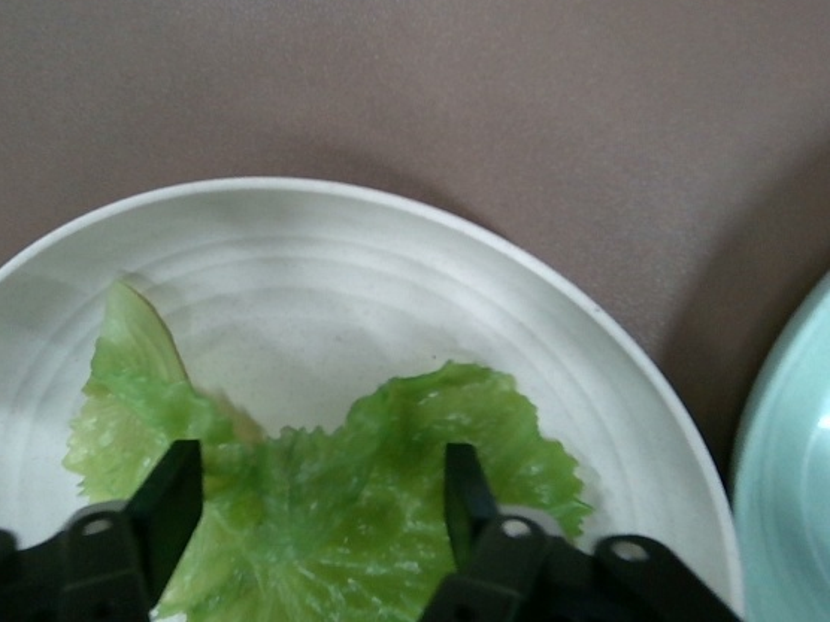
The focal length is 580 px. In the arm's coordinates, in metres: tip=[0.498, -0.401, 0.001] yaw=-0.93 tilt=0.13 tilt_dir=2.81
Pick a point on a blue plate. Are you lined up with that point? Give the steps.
Blue plate: at (781, 472)
Where the gripper would land: (320, 489)
Error right in the image ~ 0.119 m
Error up in the image ~ 0.012 m
Image right, in the arm's axes = (cos(yaw), sin(yaw)) = (cos(-0.93), sin(-0.93)) = (0.598, -0.802)
Image up, in the arm's axes = (-sin(yaw), cos(yaw)) = (0.802, 0.598)
Move = error right * image right + error up * image up = 0.119 * (0.598, -0.802) + 0.012 * (0.802, 0.598) = (0.081, -0.088) m
Goal = tip + move = (0.498, -0.401) + (0.081, -0.088) = (0.579, -0.489) m
Length of the move = sqrt(0.081**2 + (-0.088)**2) = 0.120 m
Lined up (within 0.02 m)? 0.120 >= 0.02, so no
